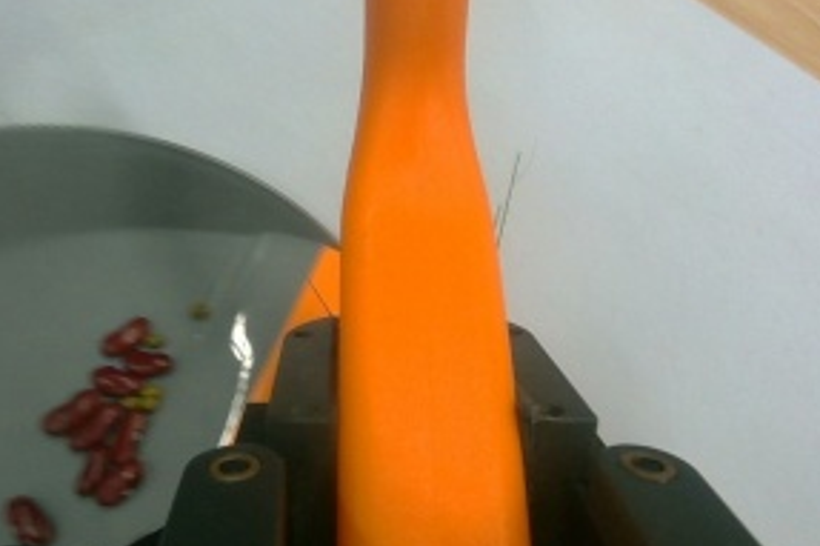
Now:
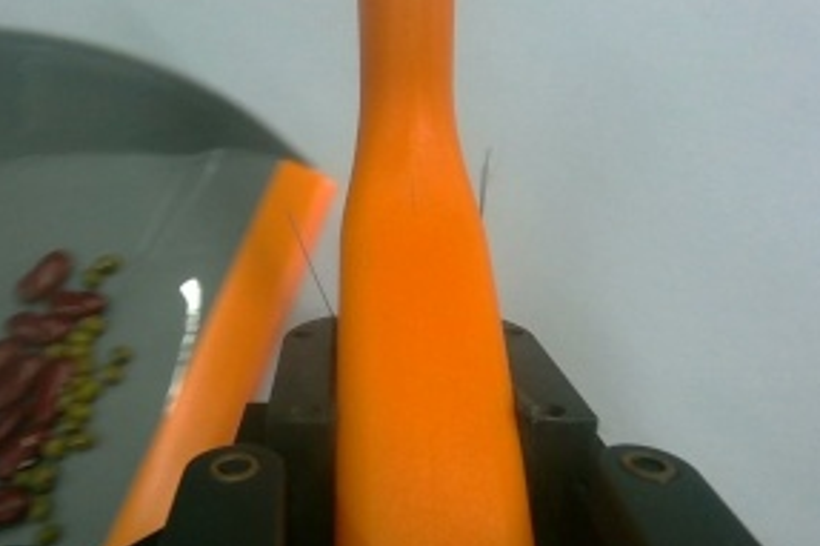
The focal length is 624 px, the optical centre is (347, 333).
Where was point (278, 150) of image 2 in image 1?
[318, 235]
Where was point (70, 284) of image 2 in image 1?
[145, 345]
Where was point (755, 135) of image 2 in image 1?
[727, 245]
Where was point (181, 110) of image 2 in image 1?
[239, 196]
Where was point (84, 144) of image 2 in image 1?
[157, 222]
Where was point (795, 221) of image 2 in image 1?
[754, 324]
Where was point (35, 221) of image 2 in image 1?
[116, 288]
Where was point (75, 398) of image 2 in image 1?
[146, 443]
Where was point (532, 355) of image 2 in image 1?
on the gripper
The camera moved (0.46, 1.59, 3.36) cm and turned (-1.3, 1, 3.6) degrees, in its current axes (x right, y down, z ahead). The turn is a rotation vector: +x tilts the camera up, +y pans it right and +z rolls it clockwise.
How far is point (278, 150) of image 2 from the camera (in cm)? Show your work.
Match in image 1: (318, 235)
Lens distortion: small
Without the rotation = (318, 235) rotated by (1.3, -1, -3.6) degrees = (300, 223)
Disparity in y = 223 - 150 = 73 px
Pixels from centre = 223 - 333 = -110 px
Depth = (focal length * move down - pixels from centre * move ahead) / disparity = (624 * 1.59 - (-110) * 3.36) / 73 = (992.16 - (-369.6)) / 73 = 1361.76 / 73 = 18.7 cm
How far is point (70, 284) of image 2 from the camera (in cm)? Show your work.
Match in image 1: (145, 345)
Lens distortion: small
Without the rotation = (145, 345) rotated by (1.3, -1, -3.6) degrees = (134, 344)
Disparity in x = 134 - 70 = 64 px
Pixels from centre = 134 - 347 = -213 px
Depth = (focal length * move right - pixels from centre * move ahead) / disparity = (624 * 0.46 - (-213) * 3.36) / 64 = (287.04 - (-715.68)) / 64 = 1002.72 / 64 = 15.7 cm
